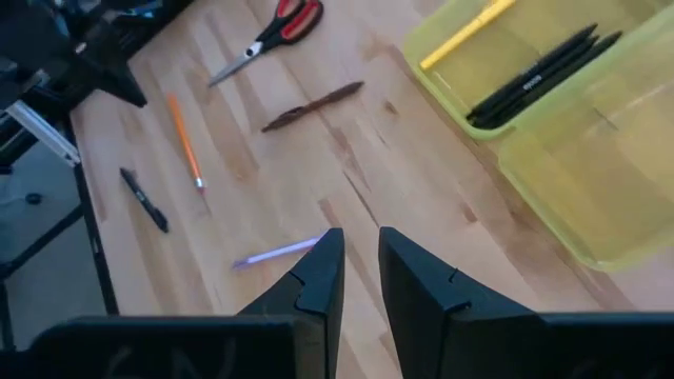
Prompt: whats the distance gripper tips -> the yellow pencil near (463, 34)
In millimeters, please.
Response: About 333mm straight-line.

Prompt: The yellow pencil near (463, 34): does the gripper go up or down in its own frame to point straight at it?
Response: Go up.

